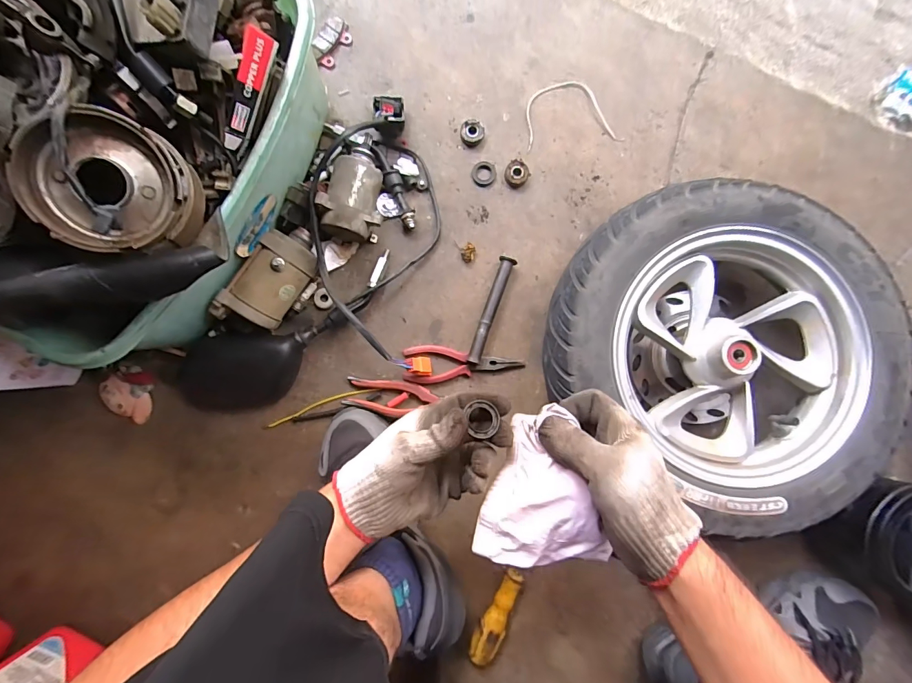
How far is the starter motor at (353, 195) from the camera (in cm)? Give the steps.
Edge pixels: (354, 148), (354, 242)
Actual span across the line of sight: about 11.8 cm
Apparent span = 242 - 148 = 94 px
Focal length: about 400 px
Depth = focal length * actual span / apparent span = 400 * 11.8 / 94 = 50.2 cm
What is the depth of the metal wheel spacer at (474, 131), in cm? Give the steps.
Edge pixels: (472, 119), (472, 148)
Actual span across the line of sight: about 3.9 cm
Apparent span = 148 - 119 = 29 px
Depth = focal length * actual span / apparent span = 400 * 3.9 / 29 = 53.8 cm
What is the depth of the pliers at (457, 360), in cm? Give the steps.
Edge pixels: (402, 353), (525, 365)
Actual span across the line of sight: about 16.0 cm
Apparent span = sqrt((525 - 402)^2 + (365 - 353)^2) = 124 px
Depth = focal length * actual span / apparent span = 400 * 16.0 / 124 = 51.6 cm
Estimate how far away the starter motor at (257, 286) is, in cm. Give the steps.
Edge pixels: (280, 232), (218, 318)
Actual span across the line of sight: about 13.0 cm
Apparent span = sqrt((280 - 218)^2 + (318 - 232)^2) = 106 px
Depth = focal length * actual span / apparent span = 400 * 13.0 / 106 = 49.1 cm
